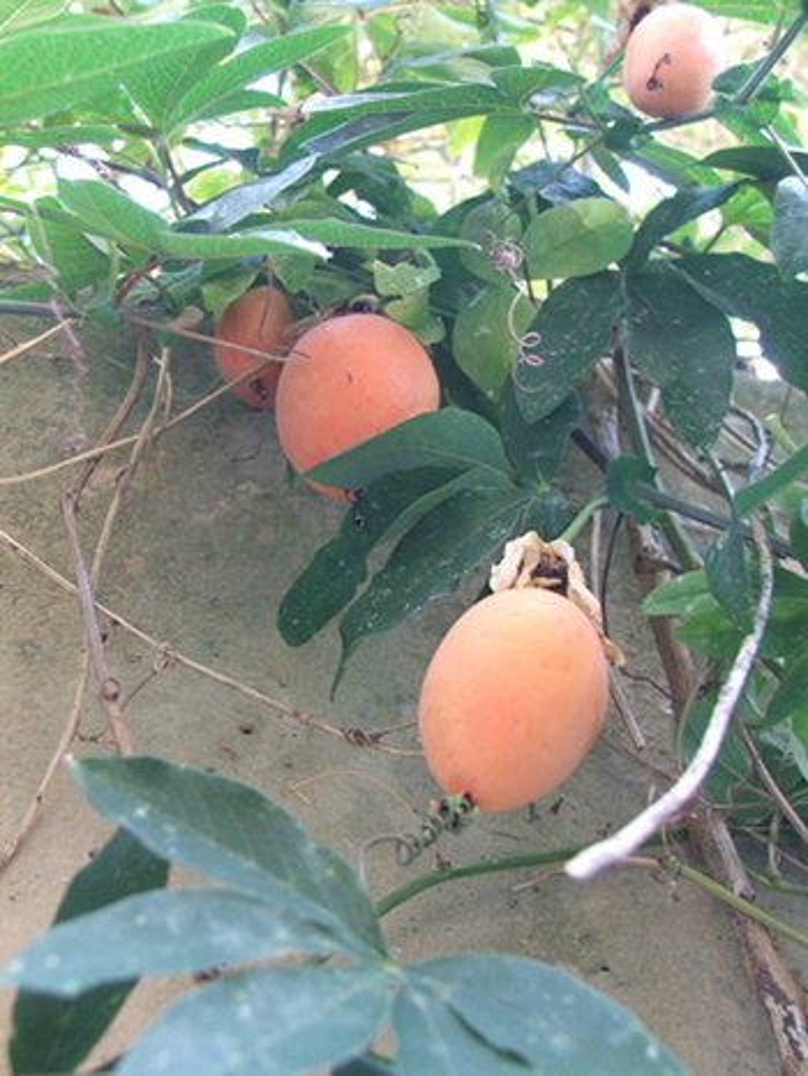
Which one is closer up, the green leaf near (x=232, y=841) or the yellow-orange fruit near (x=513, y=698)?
The green leaf, it seems.
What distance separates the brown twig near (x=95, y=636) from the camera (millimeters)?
Looks like 450 mm.
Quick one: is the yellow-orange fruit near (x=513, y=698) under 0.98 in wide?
No
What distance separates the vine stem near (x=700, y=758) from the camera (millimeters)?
I'd say 338 mm.
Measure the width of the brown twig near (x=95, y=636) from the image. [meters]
The brown twig near (x=95, y=636): about 0.004 m.
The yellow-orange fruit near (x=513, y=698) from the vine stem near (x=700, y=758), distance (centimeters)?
They're about 6.3 cm apart.
